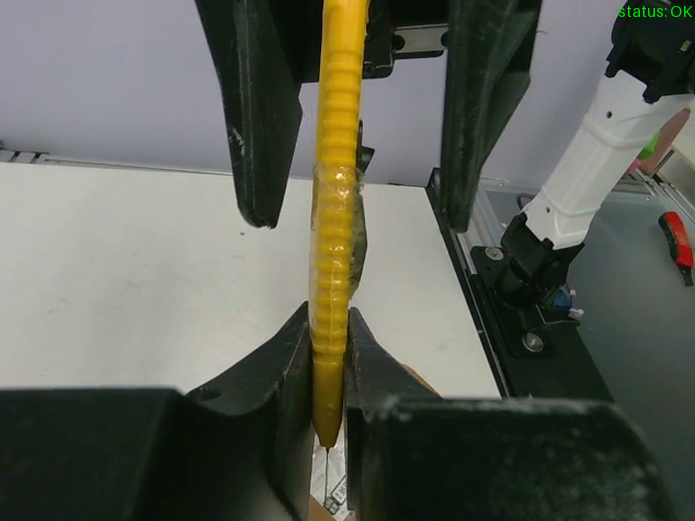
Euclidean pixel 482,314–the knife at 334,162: 56 centimeters
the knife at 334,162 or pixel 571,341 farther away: pixel 571,341
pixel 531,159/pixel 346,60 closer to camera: pixel 346,60
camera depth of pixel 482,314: 61 centimeters
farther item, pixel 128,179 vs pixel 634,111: pixel 128,179
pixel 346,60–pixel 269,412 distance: 7 centimeters
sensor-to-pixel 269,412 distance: 6 centimeters
